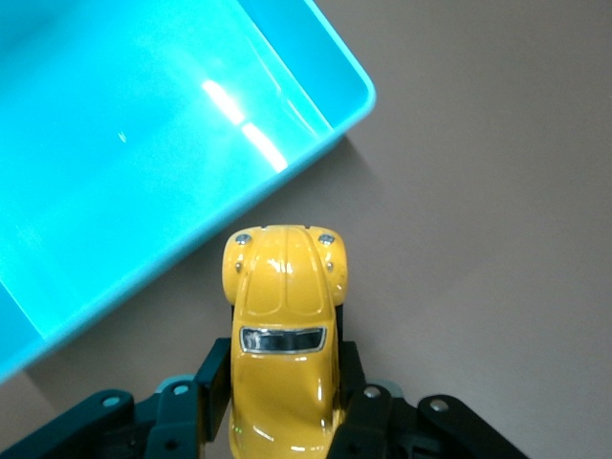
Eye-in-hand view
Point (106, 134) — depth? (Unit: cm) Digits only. 31.2
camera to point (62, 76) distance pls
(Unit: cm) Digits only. 31.1
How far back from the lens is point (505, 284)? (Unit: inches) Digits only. 12.7
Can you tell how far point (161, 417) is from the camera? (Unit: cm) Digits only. 10.1
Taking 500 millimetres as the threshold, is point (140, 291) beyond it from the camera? no
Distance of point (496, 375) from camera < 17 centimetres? no
